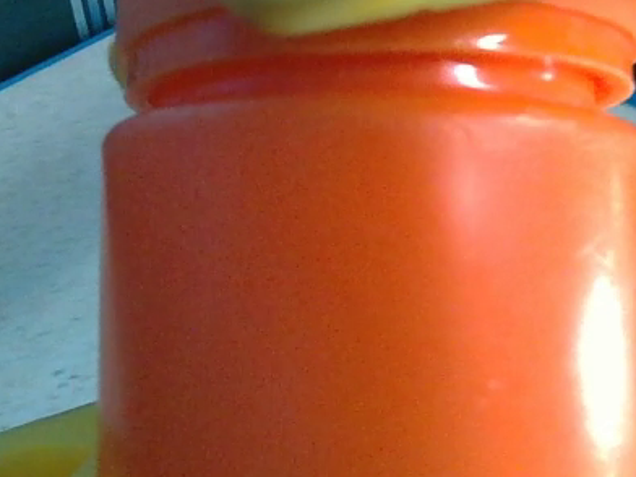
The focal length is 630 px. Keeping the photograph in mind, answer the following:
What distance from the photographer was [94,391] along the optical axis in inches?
14.56

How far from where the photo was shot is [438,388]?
0.046 m

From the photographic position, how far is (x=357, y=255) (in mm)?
46

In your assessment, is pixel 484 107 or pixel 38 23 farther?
pixel 38 23

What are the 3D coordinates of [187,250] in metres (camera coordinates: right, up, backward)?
(-0.010, -0.001, -0.049)

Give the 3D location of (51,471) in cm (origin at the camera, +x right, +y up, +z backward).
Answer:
(-2.9, -2.5, -7.2)

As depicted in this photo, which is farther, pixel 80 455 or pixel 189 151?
pixel 80 455

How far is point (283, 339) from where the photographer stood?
0.047 metres

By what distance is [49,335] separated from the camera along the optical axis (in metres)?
0.392

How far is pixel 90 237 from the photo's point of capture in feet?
1.461

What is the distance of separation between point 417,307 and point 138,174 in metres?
0.025

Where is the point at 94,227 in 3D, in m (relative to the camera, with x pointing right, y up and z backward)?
(-0.155, 0.008, -0.451)

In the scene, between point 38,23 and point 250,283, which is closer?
point 250,283

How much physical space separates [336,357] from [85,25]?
0.660 metres

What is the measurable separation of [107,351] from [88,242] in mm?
409

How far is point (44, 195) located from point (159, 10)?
456 millimetres

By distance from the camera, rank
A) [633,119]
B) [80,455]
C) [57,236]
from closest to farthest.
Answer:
[80,455] < [57,236] < [633,119]

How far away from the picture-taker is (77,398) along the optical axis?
1.200 ft

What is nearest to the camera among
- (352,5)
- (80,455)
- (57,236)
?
(352,5)

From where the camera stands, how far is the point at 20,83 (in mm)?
560

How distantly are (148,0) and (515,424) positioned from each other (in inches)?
1.78

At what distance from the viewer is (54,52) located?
2.005 ft
